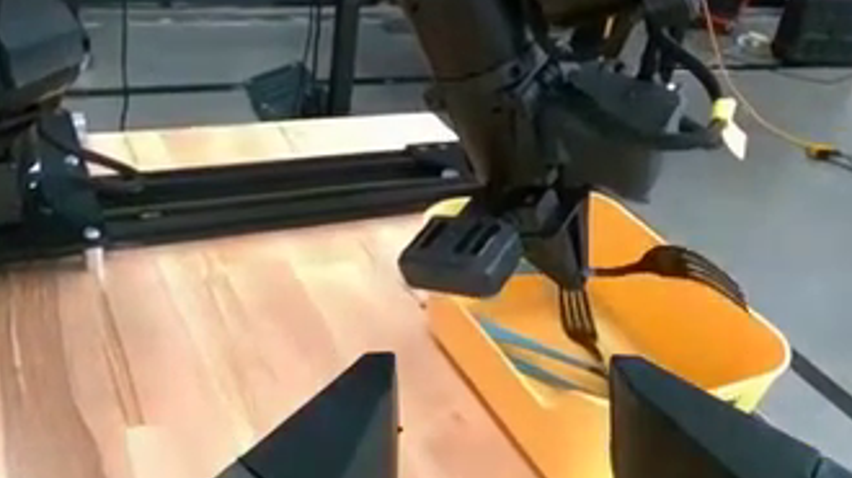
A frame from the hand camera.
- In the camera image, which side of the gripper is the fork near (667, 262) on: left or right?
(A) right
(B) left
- (A) right
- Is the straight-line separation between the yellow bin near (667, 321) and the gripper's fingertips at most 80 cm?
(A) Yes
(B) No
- (A) Yes
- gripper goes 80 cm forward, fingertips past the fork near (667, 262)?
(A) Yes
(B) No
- (A) Yes
